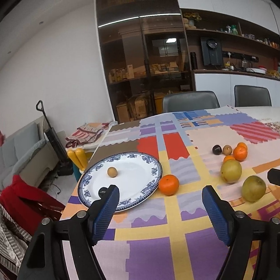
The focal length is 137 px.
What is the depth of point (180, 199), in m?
0.250
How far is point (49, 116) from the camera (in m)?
1.444
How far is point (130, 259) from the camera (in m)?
0.156
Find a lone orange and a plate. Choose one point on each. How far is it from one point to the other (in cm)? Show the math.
Lone orange: at (168, 184), depth ≈ 25.1 cm
Plate: at (139, 178), depth ≈ 31.6 cm
Difference in the image plane ≈ 6.4 cm
Depth difference = 31.6 − 25.1 = 6.5 cm
Distance = √(difference in the image plane² + depth difference²) = √(6.4² + 6.5²) = 9.1 cm
